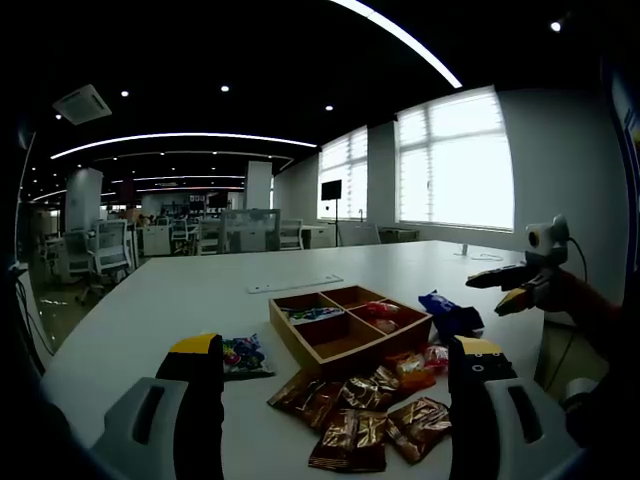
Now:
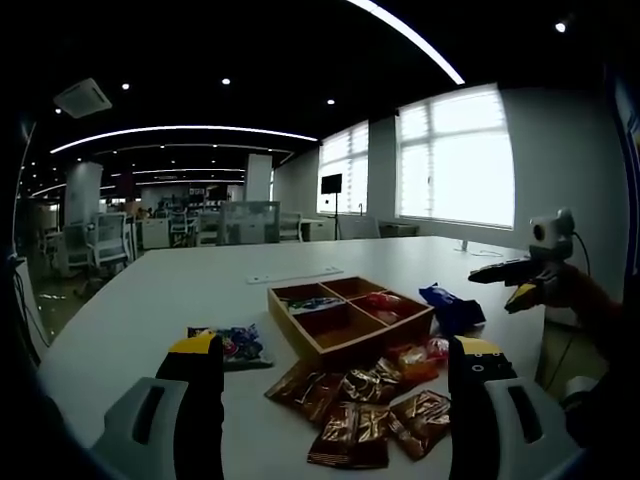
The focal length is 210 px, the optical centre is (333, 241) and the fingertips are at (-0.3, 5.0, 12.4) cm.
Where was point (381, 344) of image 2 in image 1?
[379, 353]
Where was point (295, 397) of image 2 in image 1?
[296, 405]
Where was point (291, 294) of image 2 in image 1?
[292, 304]
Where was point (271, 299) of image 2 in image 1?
[272, 309]
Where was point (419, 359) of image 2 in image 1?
[417, 367]
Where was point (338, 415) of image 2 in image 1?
[338, 421]
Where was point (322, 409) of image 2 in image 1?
[322, 416]
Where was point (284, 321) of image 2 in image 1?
[285, 331]
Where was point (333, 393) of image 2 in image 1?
[333, 401]
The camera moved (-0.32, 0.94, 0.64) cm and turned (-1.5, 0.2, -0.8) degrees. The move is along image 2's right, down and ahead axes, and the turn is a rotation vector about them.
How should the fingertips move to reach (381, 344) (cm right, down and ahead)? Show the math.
In image 1: (379, 353)
Lens distortion: too large to triangulate
Depth ≈ 23.4 cm
Right of the camera ≈ 6.0 cm
Down from the camera ≈ 12.8 cm
Offset = (right, down, depth) - fingertips = (6.0, 12.8, 23.4) - (-0.3, 5.0, 12.4) = (6.3, 7.8, 11.0) cm
If I closed now, would that point be between the fingertips? no
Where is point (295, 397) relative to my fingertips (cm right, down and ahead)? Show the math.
In image 1: (296, 405)
Lens distortion: too large to triangulate
Depth ≈ 15.8 cm
Right of the camera ≈ -3.6 cm
Down from the camera ≈ 14.9 cm
Offset = (right, down, depth) - fingertips = (-3.6, 14.9, 15.8) - (-0.3, 5.0, 12.4) = (-3.3, 9.9, 3.4) cm
If I closed now, would that point be between the fingertips? no
